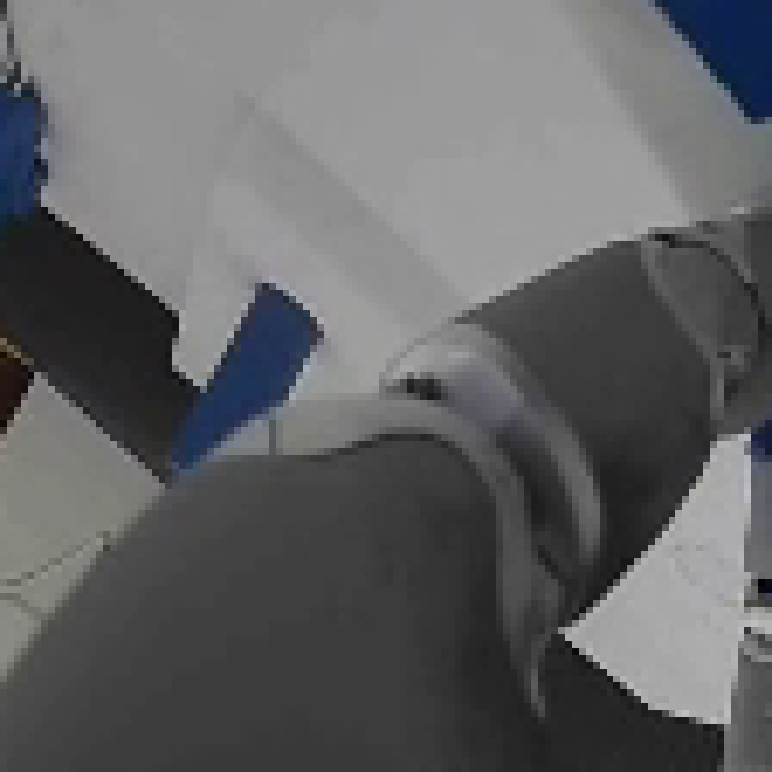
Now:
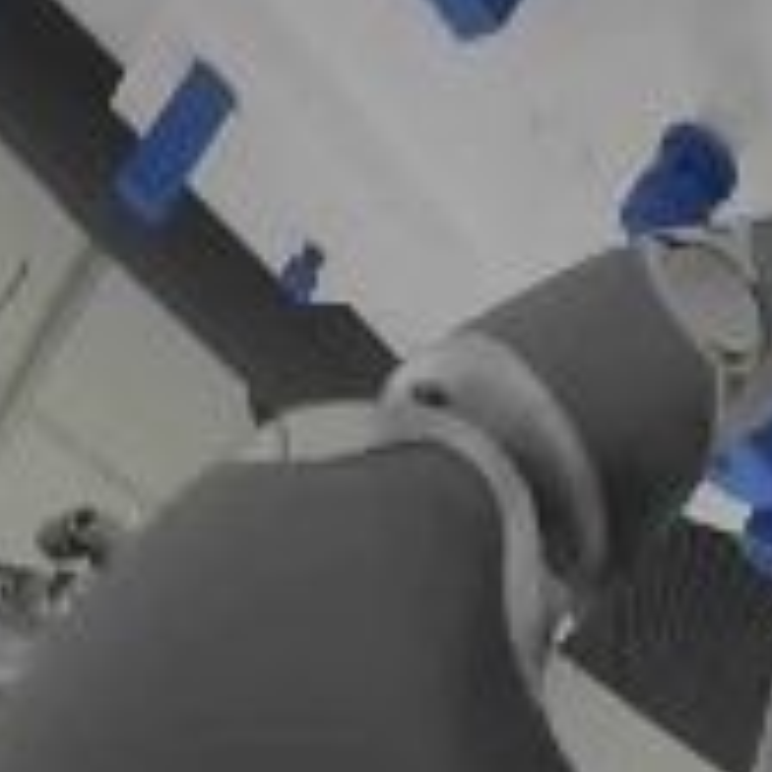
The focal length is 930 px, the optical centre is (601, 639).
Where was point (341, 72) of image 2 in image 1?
[458, 267]
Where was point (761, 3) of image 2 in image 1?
out of view
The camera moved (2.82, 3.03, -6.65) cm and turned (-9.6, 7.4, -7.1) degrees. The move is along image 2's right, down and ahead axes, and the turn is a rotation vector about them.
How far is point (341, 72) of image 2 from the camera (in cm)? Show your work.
Same point in image 1: (458, 267)
Lens distortion: too large to triangulate
Depth by eye ≈ 21.5 cm
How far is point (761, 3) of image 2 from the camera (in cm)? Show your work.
Same point in image 1: out of view, so can't triangulate
Depth by eye ≈ 12.4 cm
